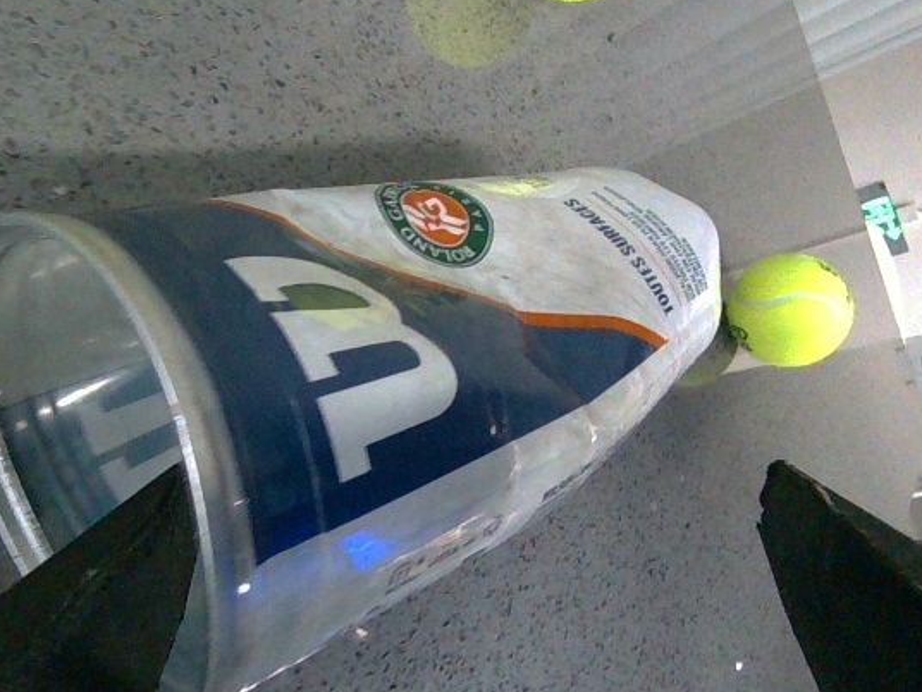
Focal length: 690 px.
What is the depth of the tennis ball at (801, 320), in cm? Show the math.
Physical size ≈ 6.6 cm
Opposite edges: (749, 268), (832, 351)
Apparent size = √((832 − 749)² + (351 − 268)²) = 117 px
Depth = focal length × physical size / apparent size = 690 × 6.6 / 117 = 38.9 cm
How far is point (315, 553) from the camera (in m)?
0.089
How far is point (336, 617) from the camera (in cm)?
9.6
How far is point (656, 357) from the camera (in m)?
0.176
